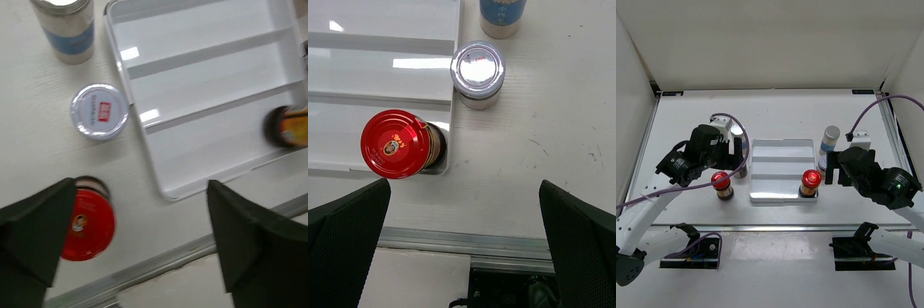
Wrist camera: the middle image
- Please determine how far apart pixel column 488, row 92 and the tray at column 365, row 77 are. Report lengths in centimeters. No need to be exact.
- Around 20 centimeters.
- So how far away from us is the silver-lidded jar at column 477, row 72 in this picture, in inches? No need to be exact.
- It's 11 inches away.
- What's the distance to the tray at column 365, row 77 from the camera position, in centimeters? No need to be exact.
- Depth: 38 centimeters.
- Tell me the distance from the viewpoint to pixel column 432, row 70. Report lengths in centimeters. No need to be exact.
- 37 centimeters, roughly.
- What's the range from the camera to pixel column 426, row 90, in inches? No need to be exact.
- Pixel column 426, row 90 sits about 15 inches away.
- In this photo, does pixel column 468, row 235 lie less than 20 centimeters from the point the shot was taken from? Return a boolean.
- false
